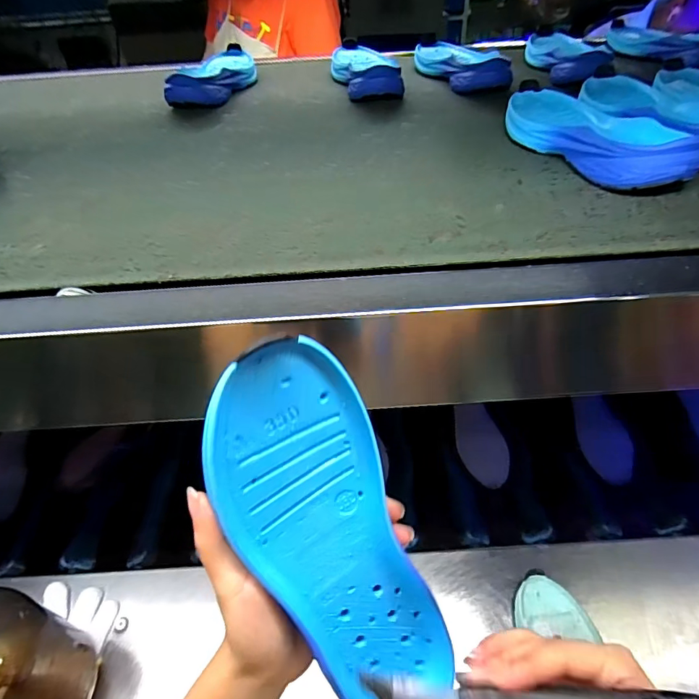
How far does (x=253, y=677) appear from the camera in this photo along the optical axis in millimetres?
233

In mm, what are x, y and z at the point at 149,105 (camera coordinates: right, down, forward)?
(-290, -354, 638)

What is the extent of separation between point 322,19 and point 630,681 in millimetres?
1273

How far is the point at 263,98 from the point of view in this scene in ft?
2.112

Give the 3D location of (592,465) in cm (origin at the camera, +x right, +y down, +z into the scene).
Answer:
(37.6, 18.0, 68.1)

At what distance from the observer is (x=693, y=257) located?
11.85 inches

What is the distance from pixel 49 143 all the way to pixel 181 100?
0.176m

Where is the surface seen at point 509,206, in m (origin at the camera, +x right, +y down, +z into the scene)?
(0.136, -0.122, 0.374)

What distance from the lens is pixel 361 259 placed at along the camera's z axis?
1.077 ft

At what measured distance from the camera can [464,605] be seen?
1.709ft

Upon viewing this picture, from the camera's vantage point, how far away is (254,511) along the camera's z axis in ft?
0.774

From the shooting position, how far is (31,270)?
0.340m

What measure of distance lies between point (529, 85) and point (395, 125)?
0.168 meters

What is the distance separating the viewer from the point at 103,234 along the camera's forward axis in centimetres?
37.5

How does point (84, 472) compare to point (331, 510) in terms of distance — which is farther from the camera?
point (84, 472)

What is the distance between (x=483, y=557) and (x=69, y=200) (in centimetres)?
61.5

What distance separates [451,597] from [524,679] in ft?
1.098

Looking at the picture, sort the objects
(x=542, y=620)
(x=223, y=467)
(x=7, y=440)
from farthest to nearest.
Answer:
(x=7, y=440) > (x=542, y=620) > (x=223, y=467)

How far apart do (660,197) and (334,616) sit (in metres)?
0.414

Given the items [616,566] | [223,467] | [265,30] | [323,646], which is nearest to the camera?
[223,467]

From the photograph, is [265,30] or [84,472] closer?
[84,472]

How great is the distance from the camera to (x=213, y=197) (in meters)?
0.417
